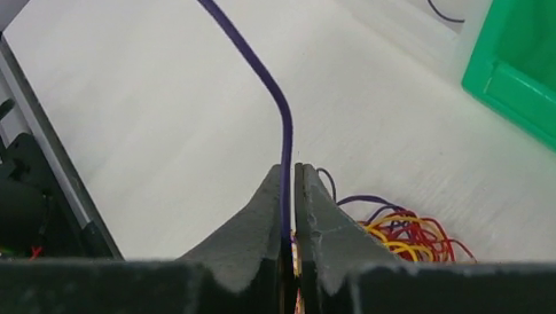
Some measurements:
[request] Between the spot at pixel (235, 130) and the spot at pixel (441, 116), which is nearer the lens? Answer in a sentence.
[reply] Pretty sure it's the spot at pixel (441, 116).
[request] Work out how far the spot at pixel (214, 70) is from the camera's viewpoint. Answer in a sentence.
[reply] It's about 42.2 centimetres away.
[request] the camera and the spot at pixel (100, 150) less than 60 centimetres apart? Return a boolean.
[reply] true
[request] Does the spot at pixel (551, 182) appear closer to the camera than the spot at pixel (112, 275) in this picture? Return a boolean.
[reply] false
